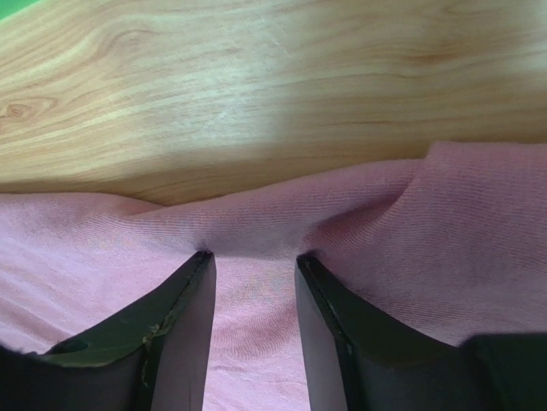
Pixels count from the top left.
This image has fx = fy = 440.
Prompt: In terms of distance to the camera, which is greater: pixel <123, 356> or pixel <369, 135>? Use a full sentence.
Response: Ranking pixel <123, 356> and pixel <369, 135> by depth, the farther comes out as pixel <369, 135>.

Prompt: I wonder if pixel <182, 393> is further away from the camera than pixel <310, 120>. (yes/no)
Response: no

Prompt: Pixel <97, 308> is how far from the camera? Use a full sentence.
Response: Seen from the camera, pixel <97, 308> lies at a depth of 0.210 meters.

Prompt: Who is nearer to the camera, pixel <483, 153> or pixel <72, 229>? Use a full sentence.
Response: In the comparison between pixel <483, 153> and pixel <72, 229>, the closer to the camera is pixel <483, 153>.

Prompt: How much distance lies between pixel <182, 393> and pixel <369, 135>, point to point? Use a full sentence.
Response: As the crow flies, pixel <182, 393> to pixel <369, 135> is 0.074 meters.

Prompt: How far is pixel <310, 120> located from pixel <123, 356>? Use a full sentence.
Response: Between pixel <310, 120> and pixel <123, 356>, the distance is 0.076 meters.

